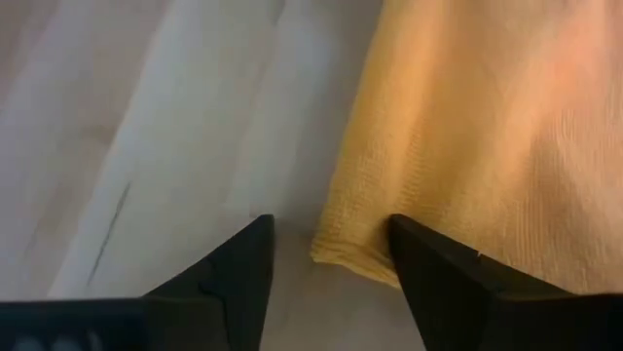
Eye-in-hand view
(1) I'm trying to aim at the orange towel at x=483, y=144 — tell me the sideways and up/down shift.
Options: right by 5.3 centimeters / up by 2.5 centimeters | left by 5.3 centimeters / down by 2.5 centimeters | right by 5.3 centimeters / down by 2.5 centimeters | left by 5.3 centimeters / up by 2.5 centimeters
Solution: right by 5.3 centimeters / up by 2.5 centimeters
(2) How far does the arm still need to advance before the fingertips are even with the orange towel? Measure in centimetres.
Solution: 1.8 centimeters
